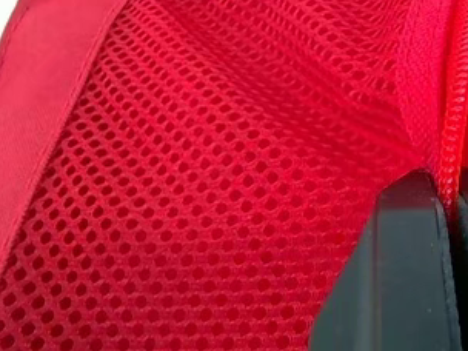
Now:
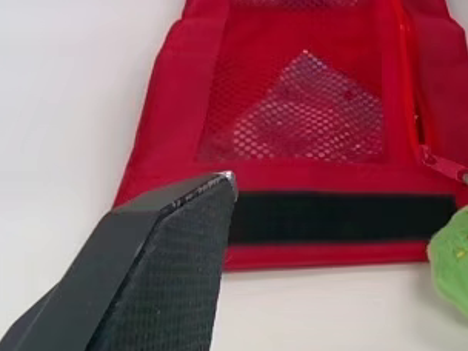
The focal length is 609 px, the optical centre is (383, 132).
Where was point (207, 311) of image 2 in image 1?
on the gripper
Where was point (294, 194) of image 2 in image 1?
out of view
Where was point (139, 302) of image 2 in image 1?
on the gripper
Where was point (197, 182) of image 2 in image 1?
on the gripper
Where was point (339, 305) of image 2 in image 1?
out of view
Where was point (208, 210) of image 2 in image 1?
on the gripper
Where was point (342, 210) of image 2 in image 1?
out of view
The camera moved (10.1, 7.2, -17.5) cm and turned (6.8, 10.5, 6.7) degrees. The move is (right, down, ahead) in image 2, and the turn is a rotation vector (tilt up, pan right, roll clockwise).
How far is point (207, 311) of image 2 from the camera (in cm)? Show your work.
In image 1: it moves with the camera, so can't triangulate
Estimated depth: about 8.8 cm
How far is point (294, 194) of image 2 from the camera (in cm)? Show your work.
In image 1: out of view, so can't triangulate
Estimated depth: about 26.3 cm
